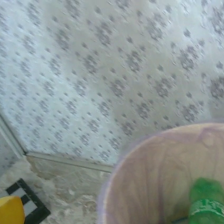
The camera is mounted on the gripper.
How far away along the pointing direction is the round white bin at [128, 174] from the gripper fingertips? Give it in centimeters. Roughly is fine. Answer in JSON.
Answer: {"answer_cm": 18}
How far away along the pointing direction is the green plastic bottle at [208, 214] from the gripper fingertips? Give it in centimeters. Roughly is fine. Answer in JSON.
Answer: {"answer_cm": 15}
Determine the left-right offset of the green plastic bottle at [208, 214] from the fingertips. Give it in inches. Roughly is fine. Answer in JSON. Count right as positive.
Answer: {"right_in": 5}
